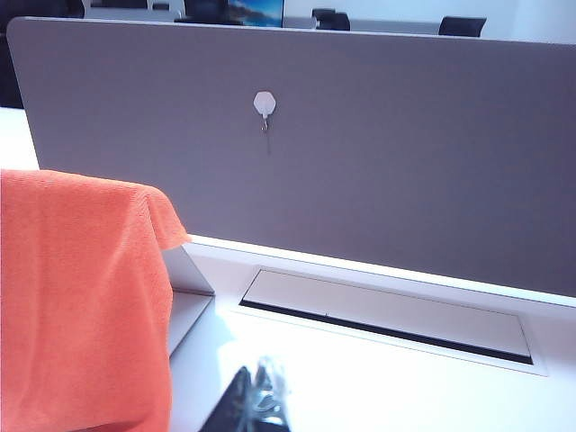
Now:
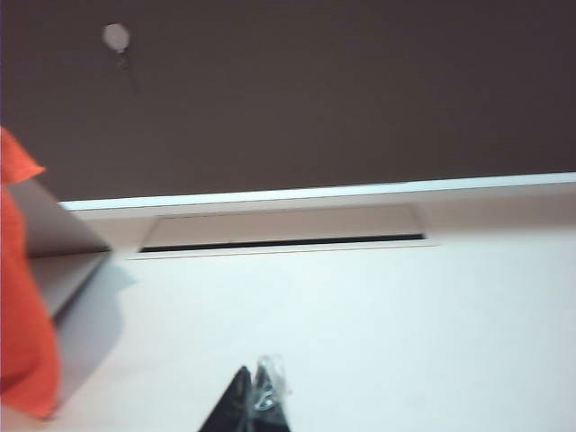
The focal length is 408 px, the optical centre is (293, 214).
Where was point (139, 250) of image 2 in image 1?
[239, 302]
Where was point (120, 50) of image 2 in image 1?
[265, 116]
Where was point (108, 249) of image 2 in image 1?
[213, 295]
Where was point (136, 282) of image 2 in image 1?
[234, 339]
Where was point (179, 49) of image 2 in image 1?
[316, 124]
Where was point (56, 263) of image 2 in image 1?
hidden
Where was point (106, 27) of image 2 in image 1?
[258, 93]
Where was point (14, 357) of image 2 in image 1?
[129, 405]
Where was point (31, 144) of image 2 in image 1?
[164, 179]
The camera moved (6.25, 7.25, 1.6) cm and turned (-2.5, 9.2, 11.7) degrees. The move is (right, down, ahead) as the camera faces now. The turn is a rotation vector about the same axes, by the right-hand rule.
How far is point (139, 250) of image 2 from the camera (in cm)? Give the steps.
Match in image 1: (239, 302)
Lens distortion: small
Without the rotation = (239, 302) rotated by (2.5, -9.2, -11.7) degrees = (189, 302)
Parallax in y = 302 − 250 = 52 px
Pixels from centre = 302 − 214 = 88 px
Depth = (focal length × move down − pixels from centre × move ahead) ÷ parallax = (408 × 7.25 − 88 × 1.6) ÷ 52 = (2958 − 140.8) ÷ 52 = 2817.2 ÷ 52 = 54.2 cm
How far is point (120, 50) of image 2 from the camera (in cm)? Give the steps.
Match in image 1: (265, 116)
Lens distortion: small
Without the rotation = (265, 116) rotated by (2.5, -9.2, -11.7) degrees = (175, 109)
Parallax in y = 109 − 50 = 59 px
Pixels from centre = 109 − 214 = -105 px
Depth = (focal length × move down − pixels from centre × move ahead) ÷ parallax = (408 × 7.25 − (-105) × 1.6) ÷ 59 = (2958 − (-168)) ÷ 59 = 3126 ÷ 59 = 53.0 cm
